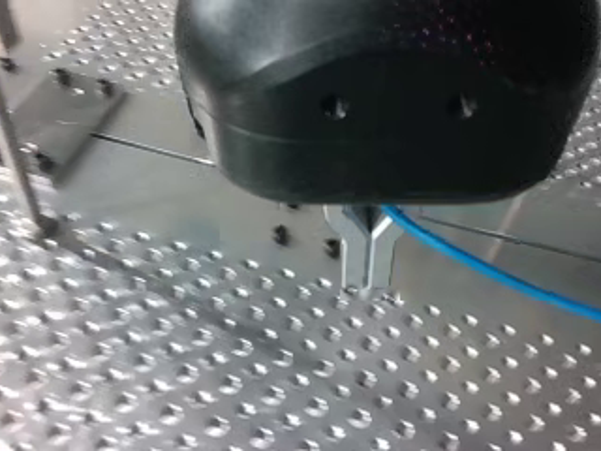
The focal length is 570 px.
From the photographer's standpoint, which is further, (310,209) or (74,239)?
(310,209)

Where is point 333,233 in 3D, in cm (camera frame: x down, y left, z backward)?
(0.5, -1.9, -33.0)

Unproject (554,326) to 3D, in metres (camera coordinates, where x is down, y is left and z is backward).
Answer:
(0.054, -0.137, -0.302)

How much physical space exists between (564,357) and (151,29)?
376 mm

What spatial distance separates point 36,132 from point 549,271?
31.5 cm

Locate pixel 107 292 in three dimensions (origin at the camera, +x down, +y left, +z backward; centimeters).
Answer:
(3.3, 9.5, -28.6)

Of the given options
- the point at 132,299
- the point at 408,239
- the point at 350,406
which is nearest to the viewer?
the point at 350,406

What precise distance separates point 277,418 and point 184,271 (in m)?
0.09

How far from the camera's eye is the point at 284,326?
28.6cm

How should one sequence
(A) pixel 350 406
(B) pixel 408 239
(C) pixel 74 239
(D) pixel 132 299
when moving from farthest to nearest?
(B) pixel 408 239, (C) pixel 74 239, (D) pixel 132 299, (A) pixel 350 406

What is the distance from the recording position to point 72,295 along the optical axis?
282mm

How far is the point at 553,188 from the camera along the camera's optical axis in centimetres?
38.2

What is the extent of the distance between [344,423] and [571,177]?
252 millimetres

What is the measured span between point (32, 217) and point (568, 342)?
0.932 feet

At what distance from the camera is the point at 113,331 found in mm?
270

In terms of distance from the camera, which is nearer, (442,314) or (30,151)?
(442,314)

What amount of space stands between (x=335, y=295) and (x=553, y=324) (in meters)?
0.12

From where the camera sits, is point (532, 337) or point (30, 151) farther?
point (30, 151)

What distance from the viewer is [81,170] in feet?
1.12

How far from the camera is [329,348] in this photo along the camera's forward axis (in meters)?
0.28

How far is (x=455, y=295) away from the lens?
12.14 inches

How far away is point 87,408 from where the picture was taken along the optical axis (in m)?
0.24

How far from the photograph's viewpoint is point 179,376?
0.848ft
